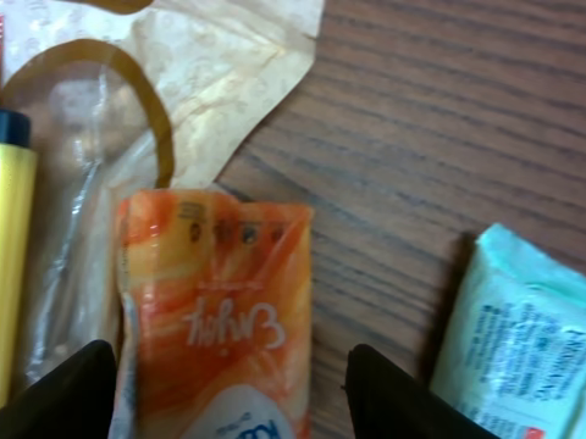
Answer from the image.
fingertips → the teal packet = 7.7 cm
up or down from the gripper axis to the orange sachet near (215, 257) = up
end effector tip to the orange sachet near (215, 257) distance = 2.7 cm
